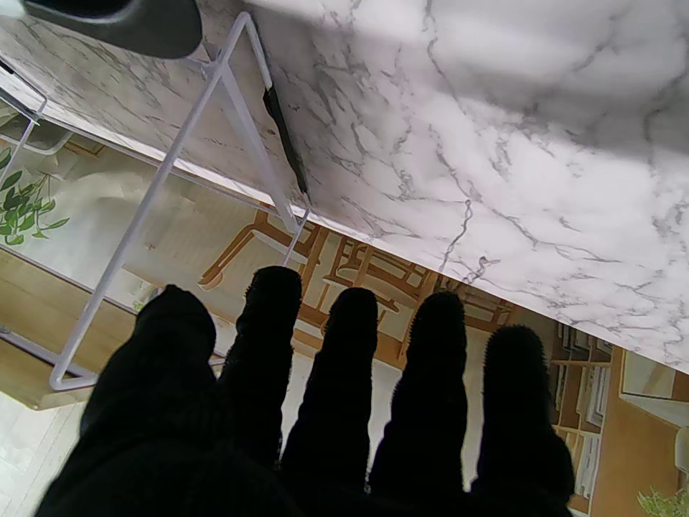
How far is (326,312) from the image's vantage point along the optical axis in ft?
2.35

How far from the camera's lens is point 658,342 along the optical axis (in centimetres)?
35.8

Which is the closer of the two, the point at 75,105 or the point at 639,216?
the point at 639,216

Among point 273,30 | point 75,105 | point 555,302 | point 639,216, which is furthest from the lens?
point 75,105

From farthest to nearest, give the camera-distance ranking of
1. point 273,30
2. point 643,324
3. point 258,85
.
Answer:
1. point 643,324
2. point 258,85
3. point 273,30

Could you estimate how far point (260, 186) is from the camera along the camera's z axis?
0.42m

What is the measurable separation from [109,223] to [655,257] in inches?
31.49

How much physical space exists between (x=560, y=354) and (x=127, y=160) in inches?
35.18

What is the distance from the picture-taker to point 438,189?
0.26m

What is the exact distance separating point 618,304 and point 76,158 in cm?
90.1

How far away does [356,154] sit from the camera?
257 millimetres

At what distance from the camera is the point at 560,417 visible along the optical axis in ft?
2.21

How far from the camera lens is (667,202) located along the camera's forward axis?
0.594 ft

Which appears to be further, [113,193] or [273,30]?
[113,193]

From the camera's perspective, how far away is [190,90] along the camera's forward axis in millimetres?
269

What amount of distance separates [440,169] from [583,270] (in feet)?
0.44

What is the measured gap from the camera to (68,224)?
2.352 feet

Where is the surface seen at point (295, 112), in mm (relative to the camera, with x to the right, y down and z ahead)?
(-30, -88, 238)

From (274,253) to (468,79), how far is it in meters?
0.62

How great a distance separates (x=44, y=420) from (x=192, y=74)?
0.64 meters

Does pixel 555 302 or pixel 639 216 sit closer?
pixel 639 216

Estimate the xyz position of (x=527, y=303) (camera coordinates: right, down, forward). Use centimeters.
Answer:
(18.5, 4.7, 41.8)

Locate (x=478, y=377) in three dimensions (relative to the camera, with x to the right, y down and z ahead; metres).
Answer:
(0.227, 0.204, 0.686)
